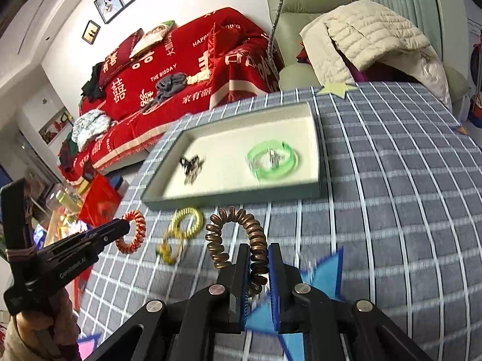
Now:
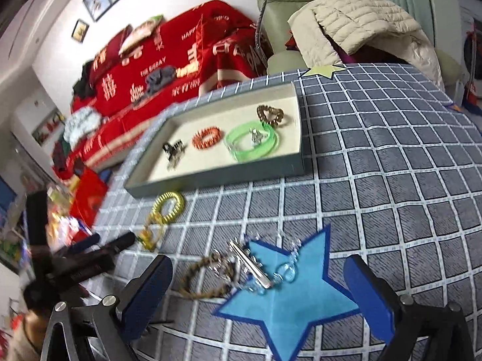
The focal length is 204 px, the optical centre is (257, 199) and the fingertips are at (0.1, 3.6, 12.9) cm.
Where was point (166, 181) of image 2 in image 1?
[186, 198]
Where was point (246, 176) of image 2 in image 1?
[265, 197]
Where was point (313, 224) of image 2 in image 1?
[328, 245]
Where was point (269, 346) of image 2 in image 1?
[285, 356]
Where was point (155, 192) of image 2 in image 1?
[174, 207]
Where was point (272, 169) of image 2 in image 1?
[289, 193]
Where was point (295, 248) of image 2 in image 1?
[311, 267]
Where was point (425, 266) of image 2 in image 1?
[425, 284]
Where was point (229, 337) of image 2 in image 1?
[249, 347]
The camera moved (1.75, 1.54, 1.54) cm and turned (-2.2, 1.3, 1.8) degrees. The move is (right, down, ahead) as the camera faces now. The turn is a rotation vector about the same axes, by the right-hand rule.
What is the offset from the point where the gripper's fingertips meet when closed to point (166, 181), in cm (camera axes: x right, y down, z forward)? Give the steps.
Match in image 1: (186, 198)
Lens distortion: too large to triangulate
Depth by eye ≈ 26.2 cm
Right of the camera ≈ -12.5 cm
Down from the camera ≈ -2.5 cm
From the fingertips = (right, down, depth) - fingertips = (-12.5, -2.5, 26.2) - (0.1, 3.6, 12.9) = (-12.6, -6.1, 13.3) cm
Between the fingers? no
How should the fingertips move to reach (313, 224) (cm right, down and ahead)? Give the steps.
Match in image 1: (328, 245)
Lens distortion: too large to triangulate
Depth by eye ≈ 19.1 cm
Right of the camera ≈ 5.4 cm
Down from the camera ≈ 2.4 cm
From the fingertips = (right, down, depth) - fingertips = (5.4, 2.4, 19.1) - (0.1, 3.6, 12.9) = (5.3, -1.2, 6.2) cm
Between the fingers? no
